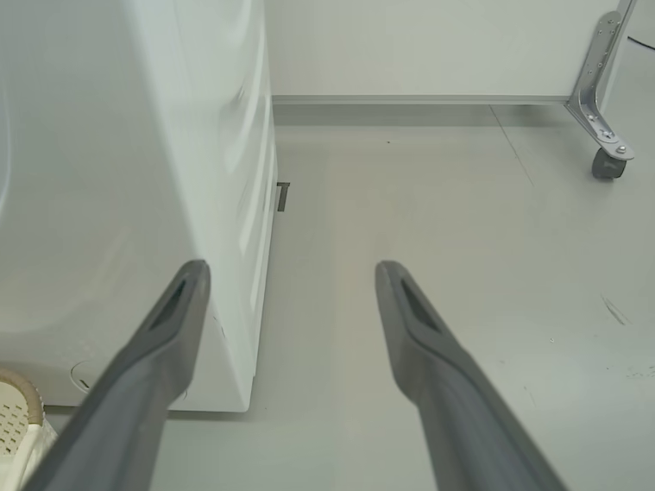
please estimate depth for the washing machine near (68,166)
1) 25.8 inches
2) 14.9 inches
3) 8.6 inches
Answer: 3
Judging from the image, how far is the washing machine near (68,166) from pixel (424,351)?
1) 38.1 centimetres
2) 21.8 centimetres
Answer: 2
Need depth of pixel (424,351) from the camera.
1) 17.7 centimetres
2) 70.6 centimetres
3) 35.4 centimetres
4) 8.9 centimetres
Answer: 4
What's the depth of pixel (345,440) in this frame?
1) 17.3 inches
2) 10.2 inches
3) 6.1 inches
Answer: 1
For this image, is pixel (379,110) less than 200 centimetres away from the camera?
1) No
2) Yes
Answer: 2
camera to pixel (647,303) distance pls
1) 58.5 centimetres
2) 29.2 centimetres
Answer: 1
